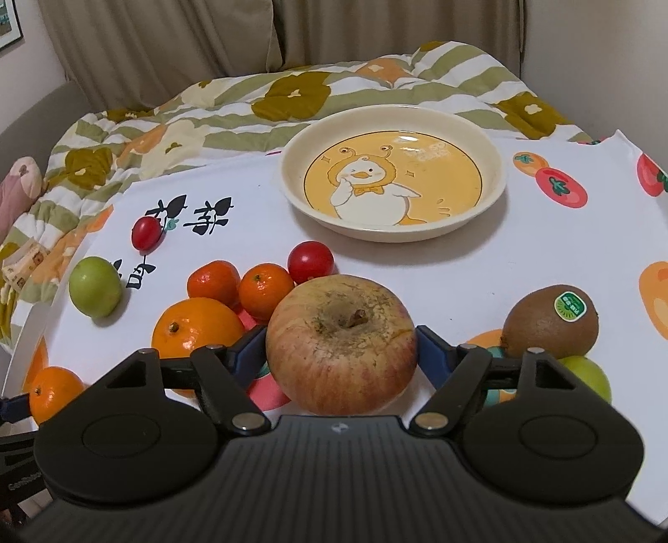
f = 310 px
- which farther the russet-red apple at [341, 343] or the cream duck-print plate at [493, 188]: cream duck-print plate
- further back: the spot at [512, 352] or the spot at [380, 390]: spot at [512, 352]
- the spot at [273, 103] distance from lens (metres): 0.854
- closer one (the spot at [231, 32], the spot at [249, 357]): spot at [249, 357]
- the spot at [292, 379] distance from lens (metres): 0.108
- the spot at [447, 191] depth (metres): 0.251
